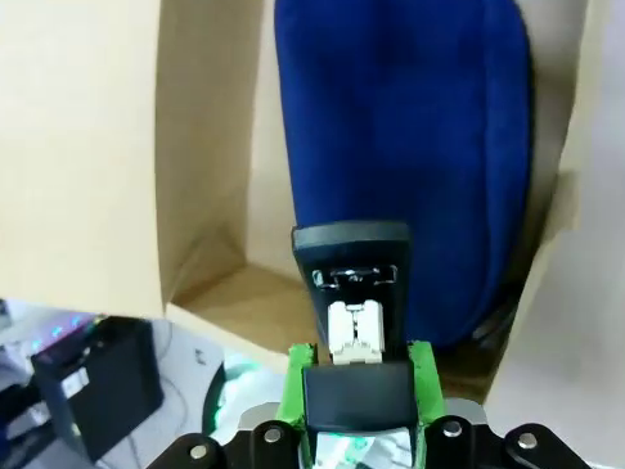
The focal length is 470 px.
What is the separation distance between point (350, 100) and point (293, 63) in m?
0.029

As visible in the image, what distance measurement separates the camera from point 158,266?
0.831 ft

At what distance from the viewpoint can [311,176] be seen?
0.202m

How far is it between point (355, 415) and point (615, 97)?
0.198 metres

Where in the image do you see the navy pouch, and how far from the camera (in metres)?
[405,134], 0.204 metres

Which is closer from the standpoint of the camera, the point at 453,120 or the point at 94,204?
the point at 453,120

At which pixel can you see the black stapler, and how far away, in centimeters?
(353, 280), 12.1 centimeters

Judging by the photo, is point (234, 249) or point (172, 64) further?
point (234, 249)

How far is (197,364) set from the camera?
1.944m

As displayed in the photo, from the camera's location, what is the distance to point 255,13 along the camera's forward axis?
0.860 feet

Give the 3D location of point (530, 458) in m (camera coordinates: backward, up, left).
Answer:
(-0.088, -0.050, -0.049)

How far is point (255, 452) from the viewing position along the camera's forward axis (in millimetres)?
97

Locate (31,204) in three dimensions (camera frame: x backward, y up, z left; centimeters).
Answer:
(-23.9, 1.9, 16.4)

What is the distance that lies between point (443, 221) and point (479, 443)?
0.431 ft

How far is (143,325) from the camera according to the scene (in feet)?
6.553

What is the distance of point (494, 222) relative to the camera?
20.9cm

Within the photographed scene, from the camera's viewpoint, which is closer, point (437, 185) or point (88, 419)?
point (437, 185)

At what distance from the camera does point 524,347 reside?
257 mm
